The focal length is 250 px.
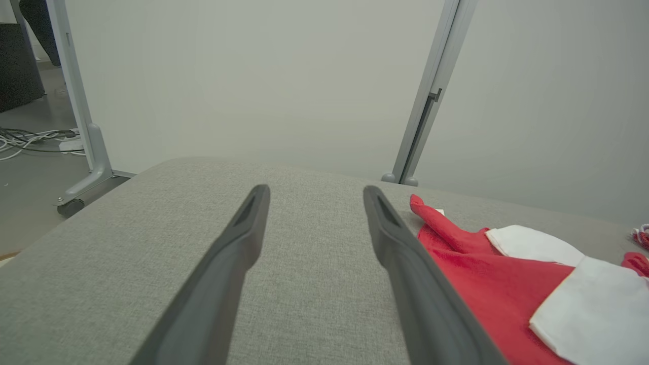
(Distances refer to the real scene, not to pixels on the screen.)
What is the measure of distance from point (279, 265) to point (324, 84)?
0.530 metres

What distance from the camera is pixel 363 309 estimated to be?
0.214 metres

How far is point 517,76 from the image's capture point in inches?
23.32

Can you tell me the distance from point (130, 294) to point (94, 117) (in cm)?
86.9

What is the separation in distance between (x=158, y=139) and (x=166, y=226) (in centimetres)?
65.2

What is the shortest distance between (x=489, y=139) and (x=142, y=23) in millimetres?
981

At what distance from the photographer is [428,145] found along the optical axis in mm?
703

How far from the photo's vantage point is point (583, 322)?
0.189 m

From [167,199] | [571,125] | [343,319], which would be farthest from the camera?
[571,125]

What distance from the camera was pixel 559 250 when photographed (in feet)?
0.947

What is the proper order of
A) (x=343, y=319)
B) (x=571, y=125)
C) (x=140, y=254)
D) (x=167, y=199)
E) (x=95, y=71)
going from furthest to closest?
1. (x=95, y=71)
2. (x=571, y=125)
3. (x=167, y=199)
4. (x=140, y=254)
5. (x=343, y=319)

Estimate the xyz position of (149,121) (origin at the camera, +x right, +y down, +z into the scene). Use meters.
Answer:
(-0.544, -0.172, 0.761)

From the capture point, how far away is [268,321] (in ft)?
0.647

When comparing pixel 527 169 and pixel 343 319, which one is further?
pixel 527 169

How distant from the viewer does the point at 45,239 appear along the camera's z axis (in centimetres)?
24.7

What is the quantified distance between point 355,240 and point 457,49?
560 mm

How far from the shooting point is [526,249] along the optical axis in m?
0.279

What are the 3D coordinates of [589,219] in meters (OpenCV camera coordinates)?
(0.494, 0.078, 0.437)

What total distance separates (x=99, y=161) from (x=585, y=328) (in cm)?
120.4

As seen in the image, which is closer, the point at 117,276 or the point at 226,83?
the point at 117,276

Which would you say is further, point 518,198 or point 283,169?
point 518,198

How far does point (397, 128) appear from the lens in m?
0.689

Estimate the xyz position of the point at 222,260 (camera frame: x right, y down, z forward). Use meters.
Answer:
(-0.028, 0.023, 0.069)
